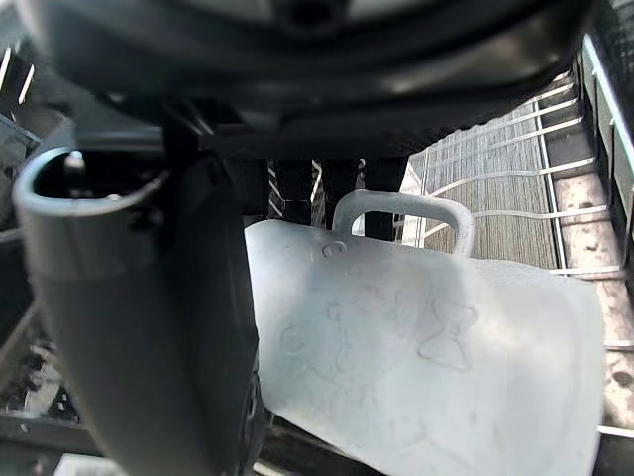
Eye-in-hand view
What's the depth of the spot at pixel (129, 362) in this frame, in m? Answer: approx. 0.04 metres
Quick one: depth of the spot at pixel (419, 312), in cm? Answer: approx. 8 centimetres
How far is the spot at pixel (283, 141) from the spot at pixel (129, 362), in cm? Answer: approx. 5 centimetres
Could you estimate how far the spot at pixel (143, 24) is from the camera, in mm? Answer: approx. 38 millimetres
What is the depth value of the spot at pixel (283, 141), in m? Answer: approx. 0.07 metres
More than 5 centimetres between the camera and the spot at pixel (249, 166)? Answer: yes
